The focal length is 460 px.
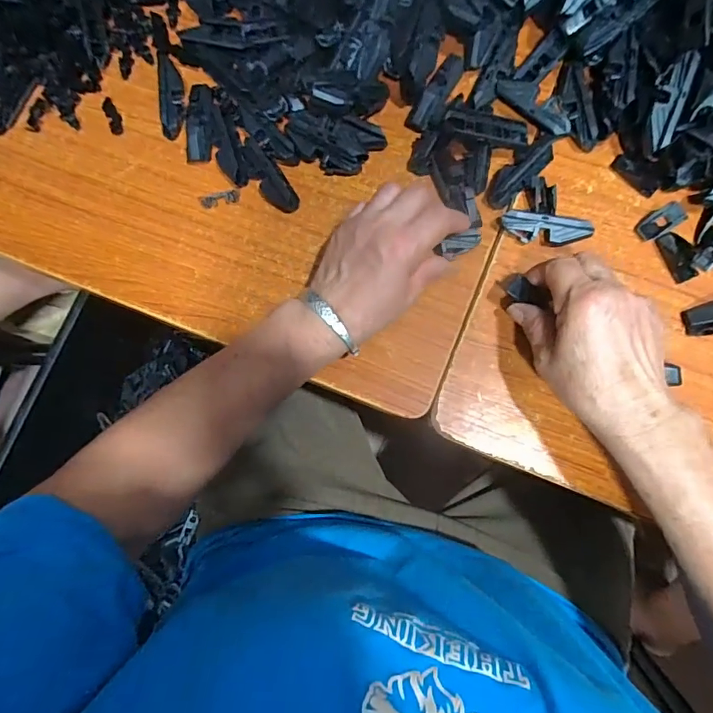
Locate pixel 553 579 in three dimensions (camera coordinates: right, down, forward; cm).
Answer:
(18.2, 20.6, 41.4)

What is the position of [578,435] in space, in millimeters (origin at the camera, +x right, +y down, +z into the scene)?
(172, 62, 352)

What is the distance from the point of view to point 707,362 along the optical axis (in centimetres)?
36.0

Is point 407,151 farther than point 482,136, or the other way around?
point 407,151

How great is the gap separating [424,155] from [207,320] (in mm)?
234

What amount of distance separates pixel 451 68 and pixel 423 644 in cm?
44.3

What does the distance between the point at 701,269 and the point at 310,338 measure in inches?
12.64

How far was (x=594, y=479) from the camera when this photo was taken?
348mm

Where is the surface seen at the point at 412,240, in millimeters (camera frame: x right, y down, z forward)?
(38, -80, 318)

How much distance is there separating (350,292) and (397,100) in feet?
0.715

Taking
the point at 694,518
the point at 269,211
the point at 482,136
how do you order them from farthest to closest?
1. the point at 269,211
2. the point at 482,136
3. the point at 694,518

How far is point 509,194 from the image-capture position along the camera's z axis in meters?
0.388

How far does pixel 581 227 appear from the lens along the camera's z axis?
0.367 meters

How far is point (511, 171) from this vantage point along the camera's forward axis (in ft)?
1.271

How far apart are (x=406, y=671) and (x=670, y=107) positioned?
428 mm

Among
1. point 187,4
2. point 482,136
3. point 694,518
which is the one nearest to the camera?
point 694,518

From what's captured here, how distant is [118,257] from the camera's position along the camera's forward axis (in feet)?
1.348

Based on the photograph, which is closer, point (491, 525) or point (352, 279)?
point (352, 279)

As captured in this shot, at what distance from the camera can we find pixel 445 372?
1.211 ft

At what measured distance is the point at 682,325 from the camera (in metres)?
0.367

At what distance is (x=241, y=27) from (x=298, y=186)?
0.150 metres

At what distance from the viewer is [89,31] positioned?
1.448 feet

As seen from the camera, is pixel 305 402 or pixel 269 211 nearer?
pixel 269 211
